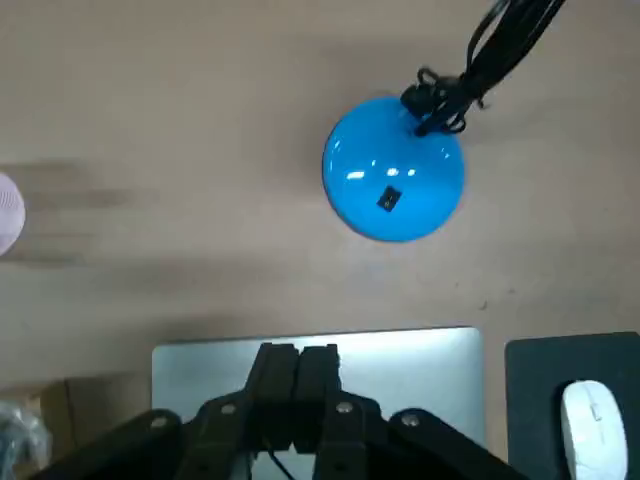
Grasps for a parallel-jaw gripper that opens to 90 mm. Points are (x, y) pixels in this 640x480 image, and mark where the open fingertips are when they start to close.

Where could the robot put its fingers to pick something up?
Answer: [[366, 189], [399, 211]]

